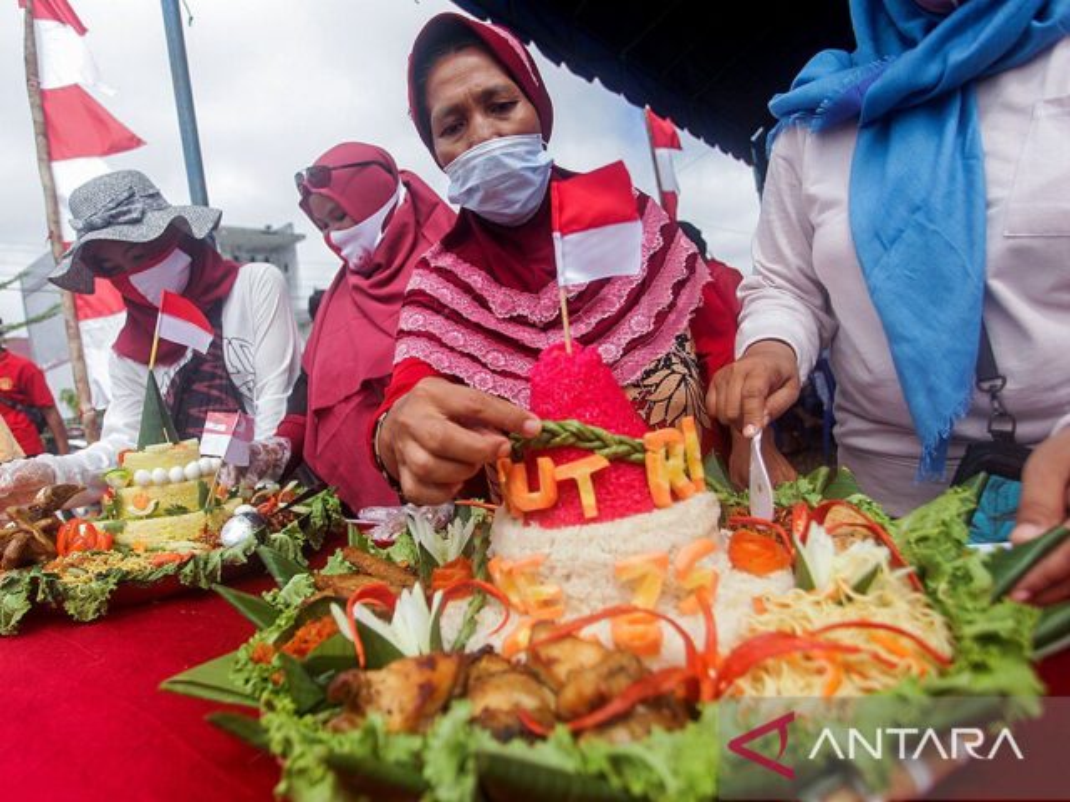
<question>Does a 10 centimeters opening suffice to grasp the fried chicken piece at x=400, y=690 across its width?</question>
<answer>Yes</answer>
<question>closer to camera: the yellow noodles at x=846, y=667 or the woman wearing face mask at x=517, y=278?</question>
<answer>The yellow noodles, by the look of it.</answer>
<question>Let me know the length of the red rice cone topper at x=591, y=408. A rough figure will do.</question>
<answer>It's 17 centimeters long.</answer>
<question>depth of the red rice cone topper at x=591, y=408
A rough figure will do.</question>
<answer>Looks like 80 centimeters.</answer>
